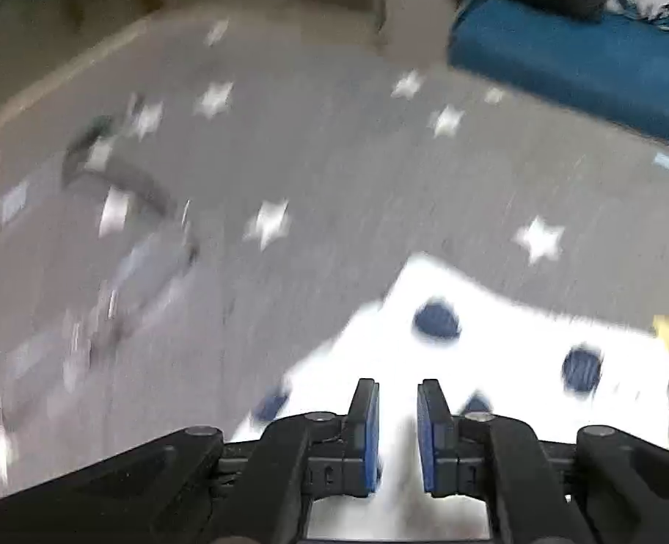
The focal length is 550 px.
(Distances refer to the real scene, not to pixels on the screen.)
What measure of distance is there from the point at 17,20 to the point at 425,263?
3.590m

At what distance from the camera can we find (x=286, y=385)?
8.85 inches

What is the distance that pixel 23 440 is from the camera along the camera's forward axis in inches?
8.51

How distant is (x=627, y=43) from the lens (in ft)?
3.437

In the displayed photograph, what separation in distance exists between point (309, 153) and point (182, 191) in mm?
80

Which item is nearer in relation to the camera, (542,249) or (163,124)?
(542,249)

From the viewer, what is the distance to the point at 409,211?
0.287m

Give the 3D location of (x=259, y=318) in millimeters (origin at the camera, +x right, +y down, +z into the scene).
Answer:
(-35, 21, 250)

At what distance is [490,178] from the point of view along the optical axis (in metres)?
0.299

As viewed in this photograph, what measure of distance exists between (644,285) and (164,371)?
0.755 ft

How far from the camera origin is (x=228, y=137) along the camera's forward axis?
349 mm

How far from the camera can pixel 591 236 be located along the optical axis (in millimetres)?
262

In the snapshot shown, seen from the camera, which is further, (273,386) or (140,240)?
(140,240)

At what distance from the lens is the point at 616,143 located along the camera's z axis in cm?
31.1

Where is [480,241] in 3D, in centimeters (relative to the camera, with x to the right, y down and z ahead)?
(7.3, -1.5, 26.8)

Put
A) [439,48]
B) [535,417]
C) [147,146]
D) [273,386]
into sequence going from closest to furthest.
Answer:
1. [535,417]
2. [273,386]
3. [147,146]
4. [439,48]

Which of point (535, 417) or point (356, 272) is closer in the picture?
point (535, 417)

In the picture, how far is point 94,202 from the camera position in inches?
12.57

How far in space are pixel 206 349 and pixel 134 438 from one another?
0.171ft

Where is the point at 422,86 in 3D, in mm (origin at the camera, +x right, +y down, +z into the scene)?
(60, -130, 368)

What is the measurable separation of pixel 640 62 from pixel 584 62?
0.479 ft

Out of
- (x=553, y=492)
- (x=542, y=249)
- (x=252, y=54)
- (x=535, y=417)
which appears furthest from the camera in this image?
(x=252, y=54)

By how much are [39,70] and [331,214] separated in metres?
2.436
